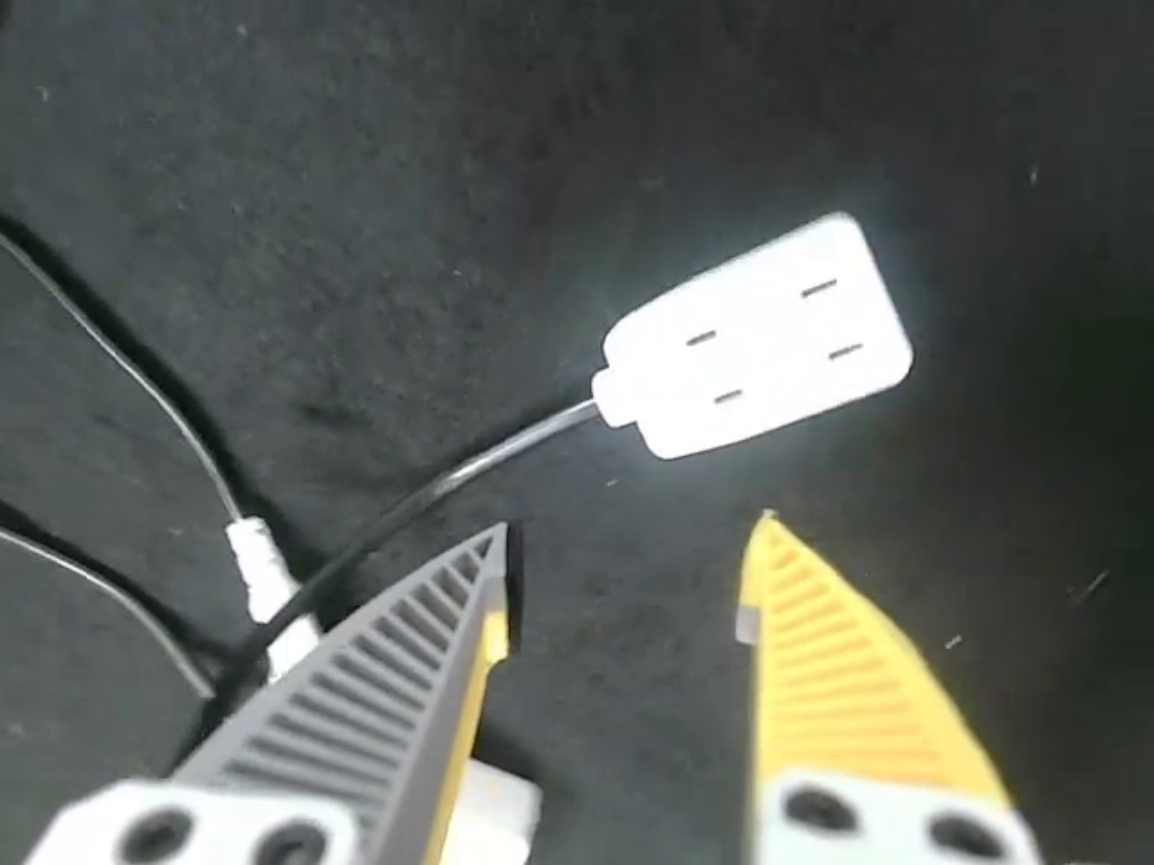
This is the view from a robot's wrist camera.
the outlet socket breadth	1.2 inches
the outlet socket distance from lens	5.6 inches
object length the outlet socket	2.2 inches
